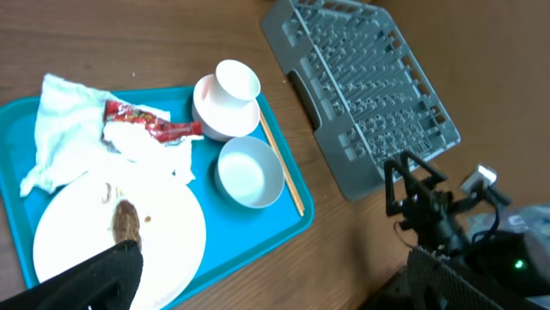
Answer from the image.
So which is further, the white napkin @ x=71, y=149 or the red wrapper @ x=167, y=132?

The red wrapper

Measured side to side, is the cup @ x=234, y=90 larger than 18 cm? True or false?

False

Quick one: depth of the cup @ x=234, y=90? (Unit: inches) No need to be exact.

17 in

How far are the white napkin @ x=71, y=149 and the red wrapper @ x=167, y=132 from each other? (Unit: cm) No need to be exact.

12 cm

